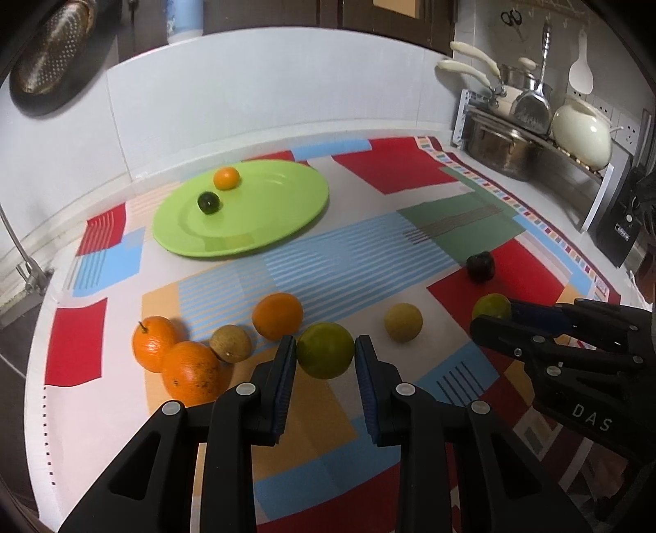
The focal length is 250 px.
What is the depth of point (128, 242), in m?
0.253
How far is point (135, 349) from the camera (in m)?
0.130
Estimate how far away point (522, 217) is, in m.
0.307
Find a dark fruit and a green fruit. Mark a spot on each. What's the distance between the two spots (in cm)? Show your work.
Dark fruit: at (481, 269), depth ≈ 19.9 cm
Green fruit: at (324, 348), depth ≈ 11.4 cm
Offset in the image plane ≈ 15.0 cm
Depth offset = 19.9 − 11.4 = 8.5 cm
Distance = √(offset in the image plane² + depth offset²) = √(15.0² + 8.5²) = 17.2 cm
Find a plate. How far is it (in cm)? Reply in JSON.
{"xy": [279, 197], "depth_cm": 29.9}
